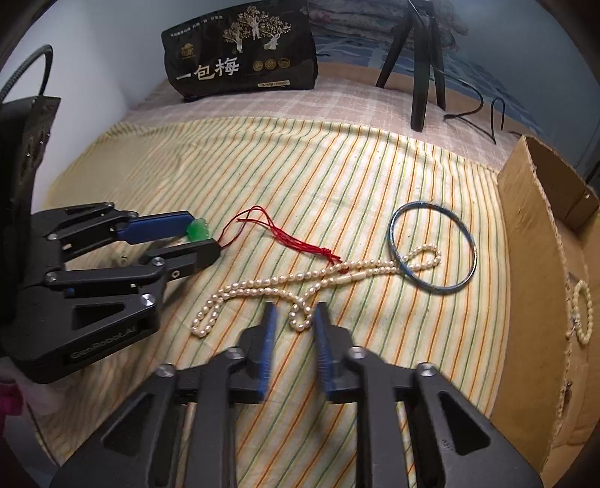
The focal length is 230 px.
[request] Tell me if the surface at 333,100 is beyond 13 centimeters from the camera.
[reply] Yes
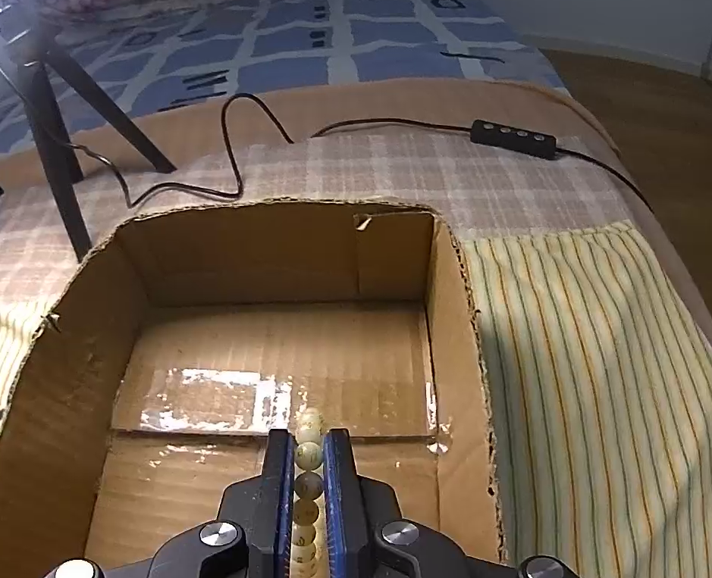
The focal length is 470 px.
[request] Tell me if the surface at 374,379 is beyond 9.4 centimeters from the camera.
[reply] Yes
